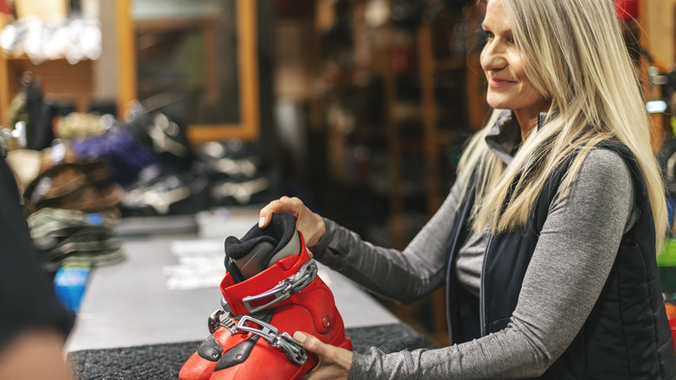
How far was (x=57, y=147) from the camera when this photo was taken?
3342mm

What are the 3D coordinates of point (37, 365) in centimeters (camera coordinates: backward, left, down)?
(-59, 27, 16)

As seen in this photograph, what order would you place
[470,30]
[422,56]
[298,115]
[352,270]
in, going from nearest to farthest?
[352,270], [470,30], [422,56], [298,115]

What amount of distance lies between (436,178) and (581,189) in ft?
12.7

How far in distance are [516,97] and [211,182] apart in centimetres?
264

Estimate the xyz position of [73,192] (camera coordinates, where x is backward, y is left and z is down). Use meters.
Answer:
(-3.08, 1.24, 0.01)

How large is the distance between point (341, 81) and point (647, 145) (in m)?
6.28

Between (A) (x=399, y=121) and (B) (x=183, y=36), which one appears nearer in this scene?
(B) (x=183, y=36)

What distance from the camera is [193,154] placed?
12.5ft

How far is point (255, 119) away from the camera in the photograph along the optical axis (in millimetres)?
4461

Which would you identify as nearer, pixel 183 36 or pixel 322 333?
pixel 322 333

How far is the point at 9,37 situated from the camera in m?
4.28

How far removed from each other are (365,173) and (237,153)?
10.3ft

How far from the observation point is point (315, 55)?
31.4ft

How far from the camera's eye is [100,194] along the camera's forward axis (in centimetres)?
323

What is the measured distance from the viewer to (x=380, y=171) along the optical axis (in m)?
6.27

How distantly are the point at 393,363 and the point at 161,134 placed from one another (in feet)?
9.58

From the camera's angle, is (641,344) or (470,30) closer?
(641,344)

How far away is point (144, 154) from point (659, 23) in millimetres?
2589

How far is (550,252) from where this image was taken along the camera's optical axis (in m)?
1.06

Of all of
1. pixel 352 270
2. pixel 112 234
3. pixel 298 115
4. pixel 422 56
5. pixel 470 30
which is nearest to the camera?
pixel 352 270

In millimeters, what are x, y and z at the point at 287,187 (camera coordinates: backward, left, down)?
(-4688, 362, -15)

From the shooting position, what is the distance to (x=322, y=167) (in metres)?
8.76
